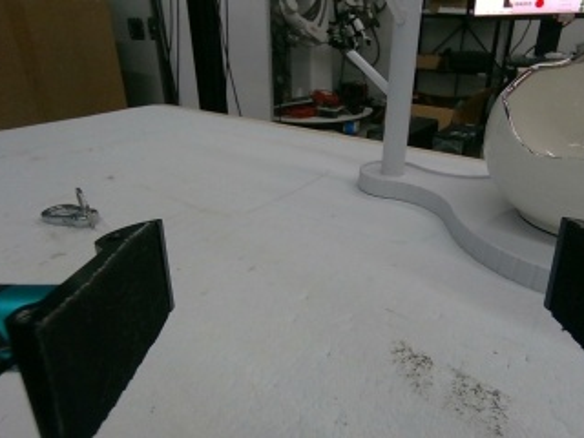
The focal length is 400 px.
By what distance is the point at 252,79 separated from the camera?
2525 millimetres

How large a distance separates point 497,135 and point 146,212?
25.5cm

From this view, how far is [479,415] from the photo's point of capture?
0.14 metres

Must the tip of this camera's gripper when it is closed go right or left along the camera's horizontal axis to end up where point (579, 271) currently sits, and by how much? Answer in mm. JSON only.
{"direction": "right", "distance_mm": 45}

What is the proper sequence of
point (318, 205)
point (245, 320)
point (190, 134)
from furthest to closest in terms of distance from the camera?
point (190, 134), point (318, 205), point (245, 320)

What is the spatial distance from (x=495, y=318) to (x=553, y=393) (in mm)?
44

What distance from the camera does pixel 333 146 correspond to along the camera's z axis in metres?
0.45

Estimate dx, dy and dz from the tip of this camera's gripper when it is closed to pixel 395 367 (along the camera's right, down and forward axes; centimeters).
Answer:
(2.8, 5.6, 5.2)

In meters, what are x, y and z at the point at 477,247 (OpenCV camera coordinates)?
(0.114, 0.017, 0.238)

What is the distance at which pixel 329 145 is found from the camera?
18.09 inches

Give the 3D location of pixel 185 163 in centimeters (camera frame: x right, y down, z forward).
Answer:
(-11.0, -5.8, 41.8)

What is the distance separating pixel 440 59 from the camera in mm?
2846

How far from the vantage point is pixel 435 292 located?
210mm

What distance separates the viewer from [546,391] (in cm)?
15.0

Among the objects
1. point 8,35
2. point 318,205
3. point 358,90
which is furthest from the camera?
point 358,90

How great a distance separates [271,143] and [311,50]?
3.02 metres

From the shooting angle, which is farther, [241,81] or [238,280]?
[241,81]

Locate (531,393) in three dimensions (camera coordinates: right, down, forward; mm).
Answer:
(94, 68, 149)

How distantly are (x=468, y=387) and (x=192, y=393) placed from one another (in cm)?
10.9

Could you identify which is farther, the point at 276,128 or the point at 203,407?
the point at 276,128

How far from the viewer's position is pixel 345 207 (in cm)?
31.3

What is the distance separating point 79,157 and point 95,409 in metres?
0.44

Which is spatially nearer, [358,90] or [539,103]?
[539,103]

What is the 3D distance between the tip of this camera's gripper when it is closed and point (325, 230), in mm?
166

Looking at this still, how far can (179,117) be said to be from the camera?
23.99 inches

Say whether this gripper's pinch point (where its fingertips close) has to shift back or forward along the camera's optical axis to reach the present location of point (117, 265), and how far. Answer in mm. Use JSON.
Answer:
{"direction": "back", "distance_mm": 39}

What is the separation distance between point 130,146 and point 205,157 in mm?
110
